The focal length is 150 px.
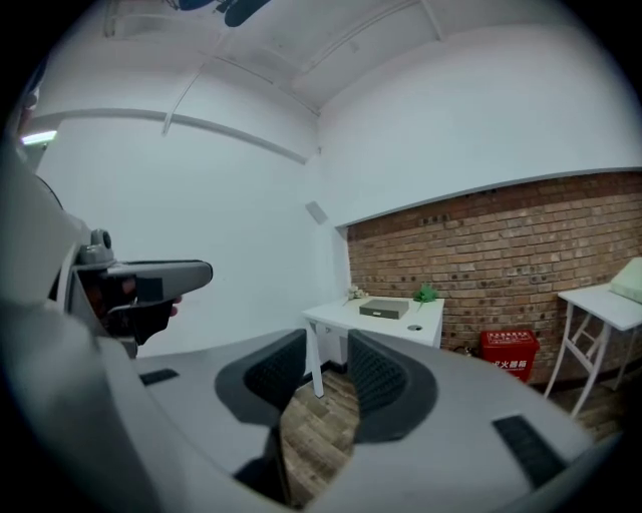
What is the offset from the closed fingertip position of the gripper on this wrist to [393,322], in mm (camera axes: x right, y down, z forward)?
(345, 276, 574)

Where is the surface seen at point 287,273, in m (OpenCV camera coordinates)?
(-0.303, 0.136, 1.180)

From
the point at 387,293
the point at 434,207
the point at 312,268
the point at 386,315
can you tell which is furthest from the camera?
the point at 312,268

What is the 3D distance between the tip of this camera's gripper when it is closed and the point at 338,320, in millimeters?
771

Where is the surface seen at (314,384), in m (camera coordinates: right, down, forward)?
(-0.088, 1.029, 0.999)

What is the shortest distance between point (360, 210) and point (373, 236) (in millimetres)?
261

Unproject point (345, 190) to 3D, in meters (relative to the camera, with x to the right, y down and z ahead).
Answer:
(0.183, -0.594, 1.312)

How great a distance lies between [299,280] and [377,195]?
92.6 centimetres

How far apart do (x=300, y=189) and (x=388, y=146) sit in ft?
2.835

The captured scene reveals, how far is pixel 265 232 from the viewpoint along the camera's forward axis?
3.579 ft

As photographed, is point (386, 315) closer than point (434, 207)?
Yes

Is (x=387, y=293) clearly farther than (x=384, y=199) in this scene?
Yes

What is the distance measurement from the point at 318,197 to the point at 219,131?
1.025 metres

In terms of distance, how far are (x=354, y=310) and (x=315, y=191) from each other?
3.483ft

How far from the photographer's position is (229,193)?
3.000 feet

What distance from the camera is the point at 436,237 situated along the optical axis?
3.059ft

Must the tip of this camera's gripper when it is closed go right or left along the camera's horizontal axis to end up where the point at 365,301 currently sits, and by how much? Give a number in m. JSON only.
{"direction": "right", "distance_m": 0.321}

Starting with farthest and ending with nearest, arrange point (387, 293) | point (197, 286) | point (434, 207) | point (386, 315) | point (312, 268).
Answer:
point (312, 268) > point (387, 293) > point (434, 207) > point (386, 315) > point (197, 286)

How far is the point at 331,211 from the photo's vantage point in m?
1.409

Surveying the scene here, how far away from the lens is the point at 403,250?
110.8 centimetres

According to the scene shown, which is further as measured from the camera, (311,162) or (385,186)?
(311,162)

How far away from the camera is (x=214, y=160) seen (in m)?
0.838

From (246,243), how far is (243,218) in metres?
0.181

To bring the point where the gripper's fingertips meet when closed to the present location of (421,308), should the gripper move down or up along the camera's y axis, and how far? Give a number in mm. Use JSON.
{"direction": "down", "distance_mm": 261}

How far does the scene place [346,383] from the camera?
111.5 cm

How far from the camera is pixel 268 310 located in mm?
1026

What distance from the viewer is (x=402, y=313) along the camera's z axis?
0.737m
